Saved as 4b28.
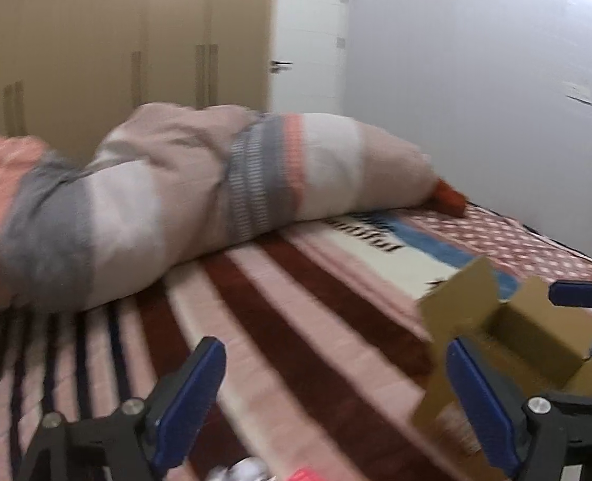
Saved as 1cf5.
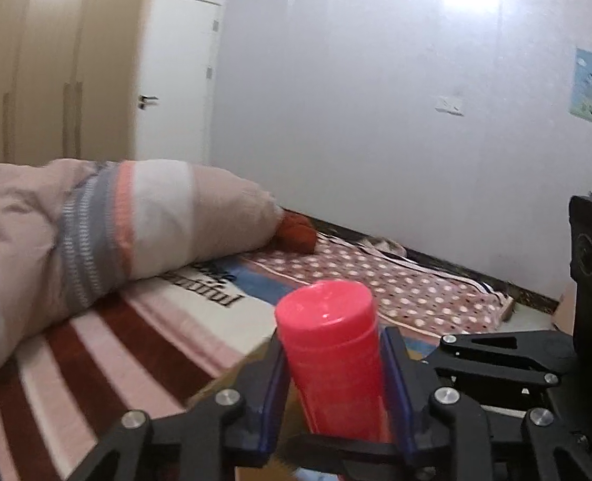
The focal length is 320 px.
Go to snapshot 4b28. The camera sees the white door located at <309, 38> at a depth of 253 cm.
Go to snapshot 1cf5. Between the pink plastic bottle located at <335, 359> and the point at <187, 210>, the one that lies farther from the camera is the point at <187, 210>.
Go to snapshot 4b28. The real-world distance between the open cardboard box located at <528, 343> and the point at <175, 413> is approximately 40 cm.
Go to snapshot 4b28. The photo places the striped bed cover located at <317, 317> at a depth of 49 cm.
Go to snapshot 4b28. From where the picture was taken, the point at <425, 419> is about 29 cm away.
